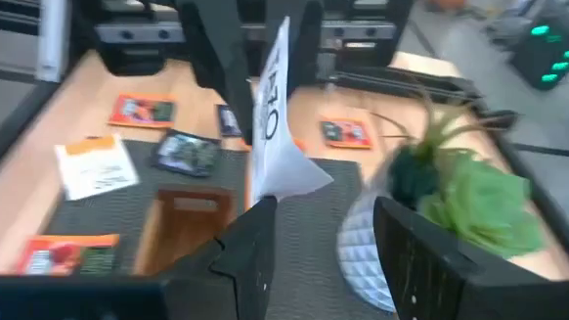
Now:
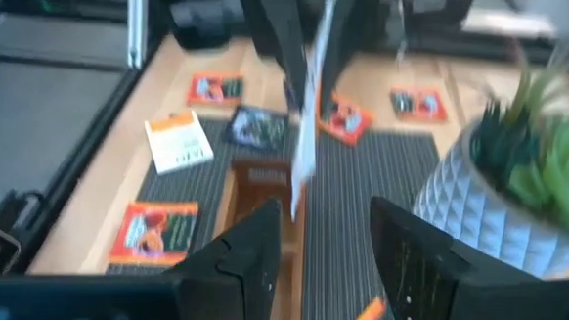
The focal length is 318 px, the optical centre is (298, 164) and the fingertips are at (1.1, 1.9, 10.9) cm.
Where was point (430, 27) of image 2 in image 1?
[358, 65]
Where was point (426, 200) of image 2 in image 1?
[350, 226]
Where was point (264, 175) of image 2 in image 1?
[192, 205]
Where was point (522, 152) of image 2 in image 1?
[428, 183]
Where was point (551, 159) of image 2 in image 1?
[451, 190]
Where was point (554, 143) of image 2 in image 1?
[453, 176]
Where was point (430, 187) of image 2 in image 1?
[354, 214]
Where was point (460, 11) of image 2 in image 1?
[388, 50]
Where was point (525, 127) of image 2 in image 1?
[430, 161]
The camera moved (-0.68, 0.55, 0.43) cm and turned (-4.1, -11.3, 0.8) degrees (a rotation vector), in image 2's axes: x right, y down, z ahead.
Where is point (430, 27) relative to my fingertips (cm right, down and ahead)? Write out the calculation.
Match in image 1: (358, 65)
Lens distortion: small, but the point shifts too little to triangulate reliably
Depth by eye ≈ 20.3 cm
Right of the camera ≈ 8.6 cm
Down from the camera ≈ -8.8 cm
Offset = (right, down, depth) − fingertips = (8.6, -8.8, 20.3) − (1.1, 1.9, 10.9) = (7.5, -10.7, 9.4) cm
Between the fingers? no
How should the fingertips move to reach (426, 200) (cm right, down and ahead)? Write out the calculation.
Match in image 1: (350, 226)
Lens distortion: small
With the camera's turn undone = (350, 226) rotated by (4.1, 11.3, -0.8) degrees = (417, 204)
Parallax in x = 417 − 426 = -9 px, too small to triangulate
Depth by eye ≈ 30.8 cm
Right of the camera ≈ 12.6 cm
Down from the camera ≈ 3.4 cm
Offset = (right, down, depth) − fingertips = (12.6, 3.4, 30.8) − (1.1, 1.9, 10.9) = (11.5, 1.5, 19.9) cm
Between the fingers? no
